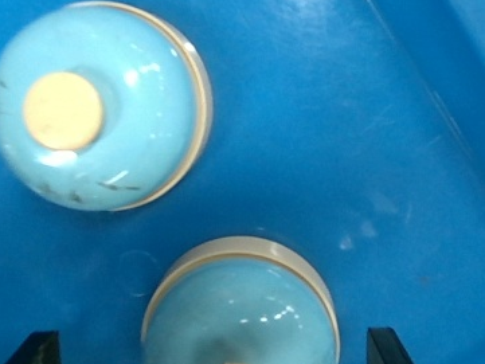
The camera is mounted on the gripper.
<question>To line the hand up with the beige button seen at (x=63, y=110), how far left or right, and how far up or down, in inches?</question>
<answer>Left by 1.4 inches and up by 2.9 inches.</answer>
<question>I'd like the distance from the camera to the beige button seen at (x=63, y=110). Use inches.</question>
<answer>5.1 inches.</answer>
